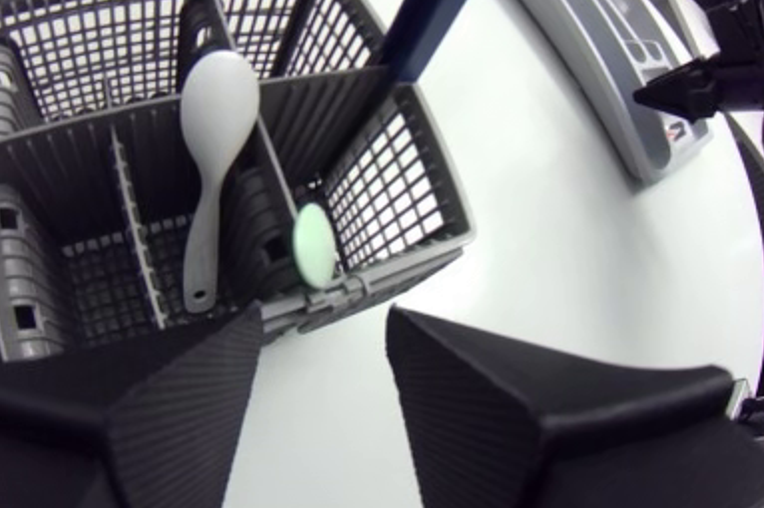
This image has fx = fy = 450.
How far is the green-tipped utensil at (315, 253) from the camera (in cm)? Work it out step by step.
Physical span ≈ 2.3 cm
Endpoints: (315, 204), (315, 287)
Span in pixels = 287 - 204 = 83 px
Distance = focal length · physical span / span in pixels = 450 · 2.3 / 83 = 12.5 cm
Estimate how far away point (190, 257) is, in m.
0.187
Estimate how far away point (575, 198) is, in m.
0.349
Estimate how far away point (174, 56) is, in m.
0.217
